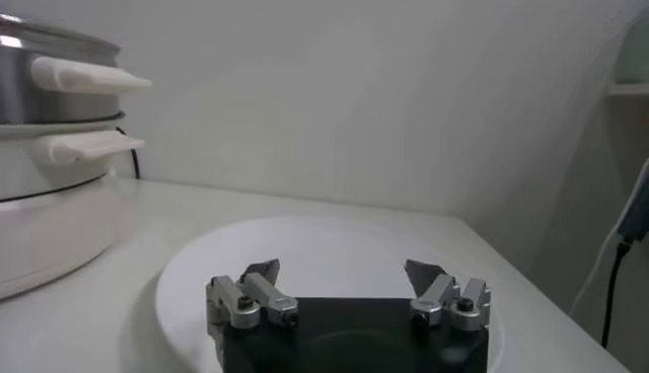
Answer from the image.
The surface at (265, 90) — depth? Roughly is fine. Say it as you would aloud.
Five hundred eighty-four millimetres
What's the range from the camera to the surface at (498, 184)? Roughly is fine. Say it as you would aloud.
Six hundred thirty-eight millimetres
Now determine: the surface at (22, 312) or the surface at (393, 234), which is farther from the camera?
The surface at (393, 234)
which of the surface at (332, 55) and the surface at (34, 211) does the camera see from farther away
The surface at (332, 55)
